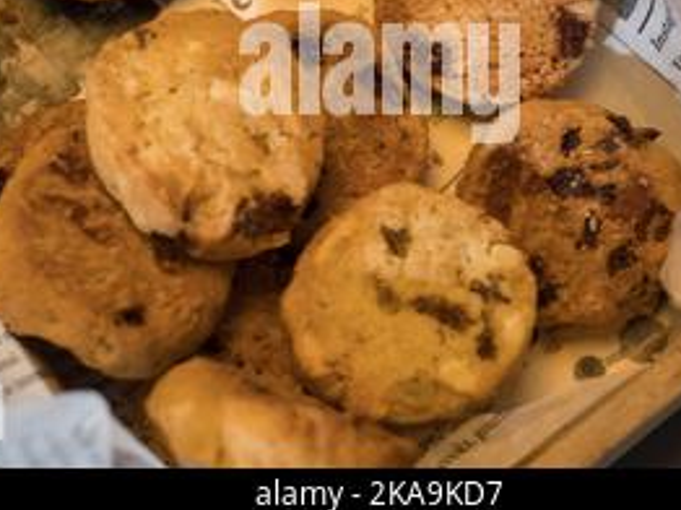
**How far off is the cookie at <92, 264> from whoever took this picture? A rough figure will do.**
Approximately 0.48 m.

